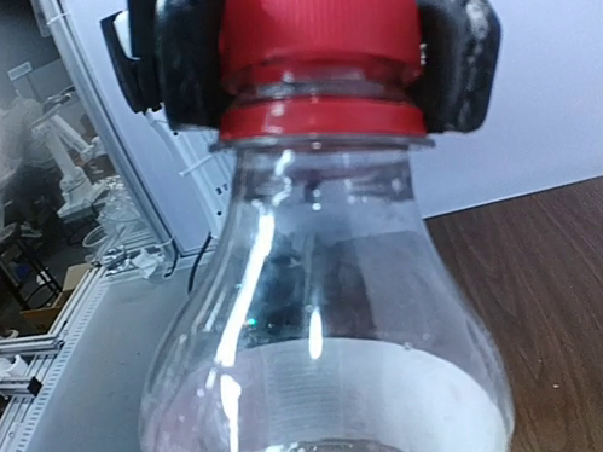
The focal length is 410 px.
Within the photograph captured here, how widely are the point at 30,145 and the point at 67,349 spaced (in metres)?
2.876

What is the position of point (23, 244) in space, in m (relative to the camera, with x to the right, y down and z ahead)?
(-1.663, 0.108, 2.067)

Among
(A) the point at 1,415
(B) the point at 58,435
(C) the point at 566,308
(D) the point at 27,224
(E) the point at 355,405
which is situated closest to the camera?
(E) the point at 355,405

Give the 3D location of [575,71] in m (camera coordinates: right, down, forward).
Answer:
(0.466, -0.266, 0.557)

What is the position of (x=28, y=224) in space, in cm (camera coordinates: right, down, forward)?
(-235.0, -1.9, 299.6)

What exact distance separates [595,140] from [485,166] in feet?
0.781

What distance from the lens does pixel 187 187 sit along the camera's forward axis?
2.432 ft

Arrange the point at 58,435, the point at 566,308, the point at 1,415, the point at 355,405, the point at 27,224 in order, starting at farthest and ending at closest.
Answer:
the point at 27,224, the point at 1,415, the point at 58,435, the point at 566,308, the point at 355,405

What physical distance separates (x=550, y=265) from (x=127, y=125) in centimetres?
71.8

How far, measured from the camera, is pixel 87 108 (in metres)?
0.634

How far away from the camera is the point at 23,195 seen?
9.838 feet

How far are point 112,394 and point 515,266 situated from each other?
2.038ft

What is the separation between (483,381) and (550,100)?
27.71 inches

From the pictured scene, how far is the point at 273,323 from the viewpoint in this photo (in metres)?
0.056

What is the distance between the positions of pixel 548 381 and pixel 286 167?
438 millimetres

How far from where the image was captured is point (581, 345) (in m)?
0.375

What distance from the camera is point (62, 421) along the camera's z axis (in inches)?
20.64

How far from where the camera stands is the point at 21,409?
57.1cm

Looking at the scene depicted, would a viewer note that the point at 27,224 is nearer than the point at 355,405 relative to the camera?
No

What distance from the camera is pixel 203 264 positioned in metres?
0.771

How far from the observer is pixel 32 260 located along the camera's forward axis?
7.833 feet

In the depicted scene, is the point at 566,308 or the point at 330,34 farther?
the point at 566,308

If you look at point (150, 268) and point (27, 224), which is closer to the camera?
point (150, 268)
